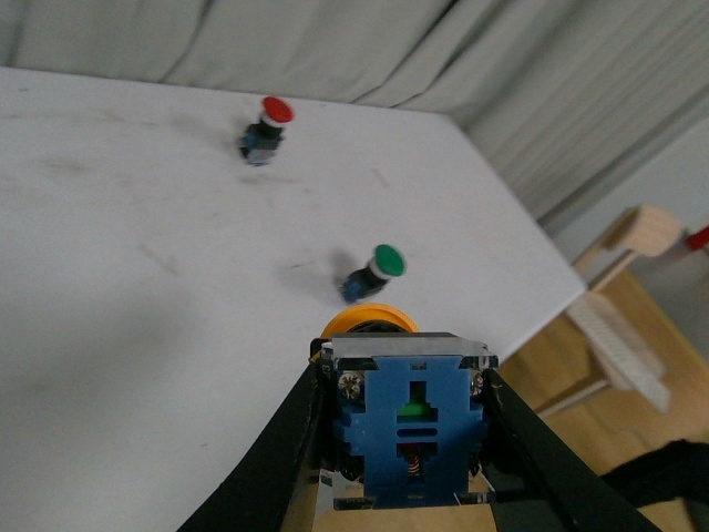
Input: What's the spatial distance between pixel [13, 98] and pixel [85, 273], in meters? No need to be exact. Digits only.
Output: 0.19
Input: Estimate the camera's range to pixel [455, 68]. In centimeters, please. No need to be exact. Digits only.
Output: 78
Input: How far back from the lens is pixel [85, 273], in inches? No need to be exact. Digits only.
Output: 14
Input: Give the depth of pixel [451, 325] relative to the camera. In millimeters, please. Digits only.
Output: 563
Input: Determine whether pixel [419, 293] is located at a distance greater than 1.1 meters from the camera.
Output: No.
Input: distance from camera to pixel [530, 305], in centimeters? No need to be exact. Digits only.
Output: 71
